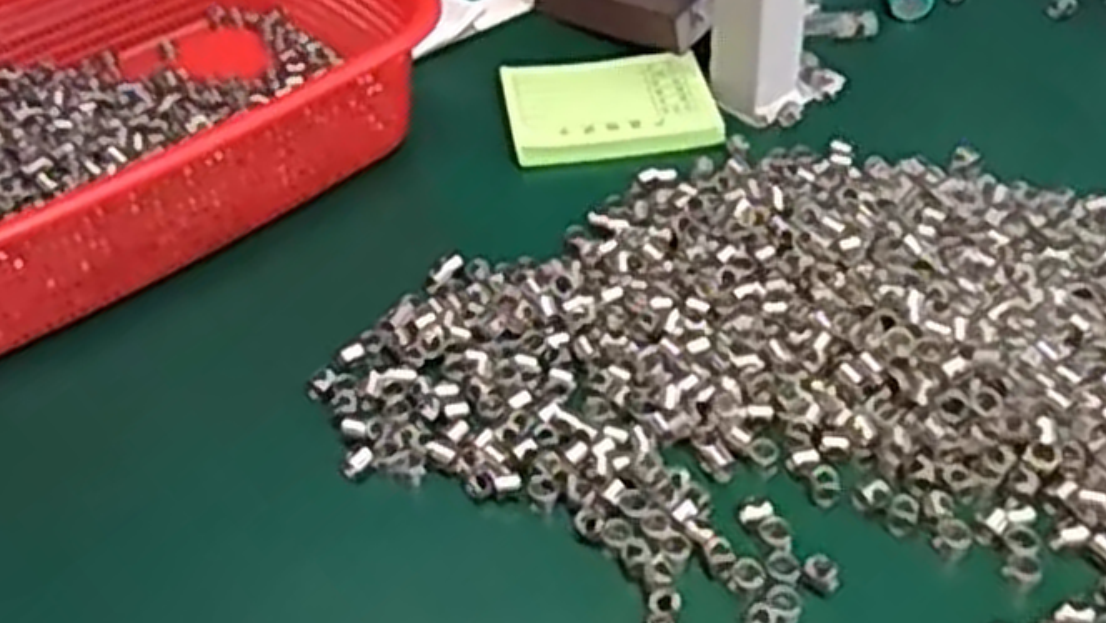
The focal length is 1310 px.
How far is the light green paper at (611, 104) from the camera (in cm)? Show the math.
Endpoints: (507, 118), (715, 100)
Actual size ≈ 9.9 cm
Size in pixels = √((715 - 507)² + (118 - 100)²) = 209 px
Distance = focal length × actual size / size in pixels = 1310 × 9.9 / 209 = 62.1 cm
